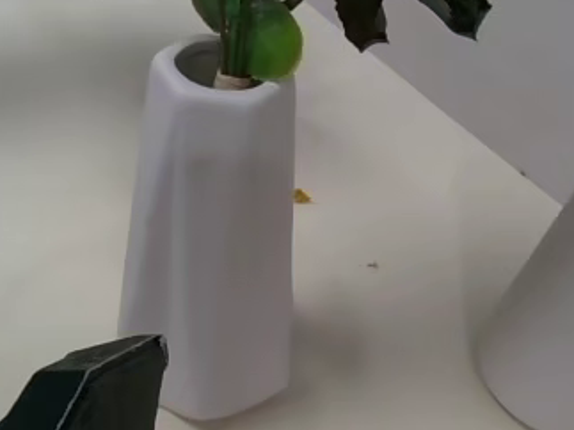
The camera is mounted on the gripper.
Not the length, the width: how wide is the tall vase @ (210,226)? (Unit: metres) 0.06
How far does the tall vase @ (210,226) extend at its longest? (Unit: metres) 0.15
